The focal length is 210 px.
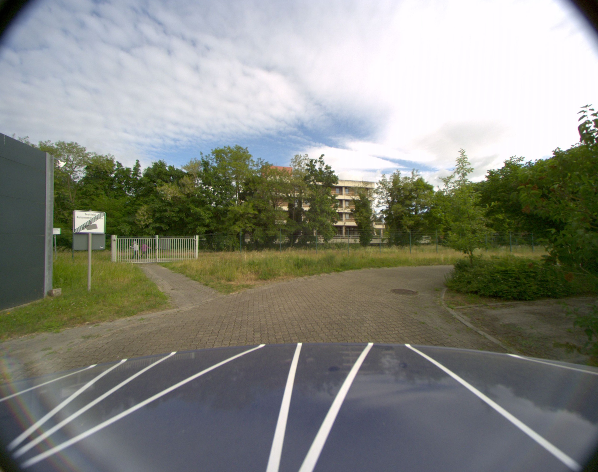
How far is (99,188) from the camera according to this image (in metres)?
26.8

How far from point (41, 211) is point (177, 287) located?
3.97m

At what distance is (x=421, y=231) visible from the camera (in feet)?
112

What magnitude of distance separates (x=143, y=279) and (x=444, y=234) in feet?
37.8

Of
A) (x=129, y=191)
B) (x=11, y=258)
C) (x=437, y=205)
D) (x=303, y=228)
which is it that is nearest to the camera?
(x=11, y=258)

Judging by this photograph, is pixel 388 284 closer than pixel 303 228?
Yes

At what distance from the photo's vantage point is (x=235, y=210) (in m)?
23.9

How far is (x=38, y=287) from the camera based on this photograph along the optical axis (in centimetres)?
520

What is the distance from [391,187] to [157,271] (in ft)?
116

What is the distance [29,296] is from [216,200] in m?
21.2

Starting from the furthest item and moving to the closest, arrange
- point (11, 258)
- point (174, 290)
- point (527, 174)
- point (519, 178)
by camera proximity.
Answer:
point (519, 178) > point (527, 174) > point (174, 290) > point (11, 258)

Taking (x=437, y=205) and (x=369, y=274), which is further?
(x=369, y=274)

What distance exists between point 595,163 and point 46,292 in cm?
1078

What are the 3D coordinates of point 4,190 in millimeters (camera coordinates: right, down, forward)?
(-6282, -1012, 4453)

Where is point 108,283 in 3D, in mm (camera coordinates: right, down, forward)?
(-6582, 1543, 7216)

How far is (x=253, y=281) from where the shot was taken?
8.08 m

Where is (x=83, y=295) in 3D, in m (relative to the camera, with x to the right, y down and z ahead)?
(-6.26, 1.64, 6.07)

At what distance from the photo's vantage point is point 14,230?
4689 millimetres

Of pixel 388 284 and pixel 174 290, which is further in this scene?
pixel 388 284

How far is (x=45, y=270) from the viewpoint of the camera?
539 cm

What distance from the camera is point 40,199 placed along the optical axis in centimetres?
522

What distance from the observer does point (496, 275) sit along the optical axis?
5.44m

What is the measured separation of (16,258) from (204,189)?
2137 centimetres
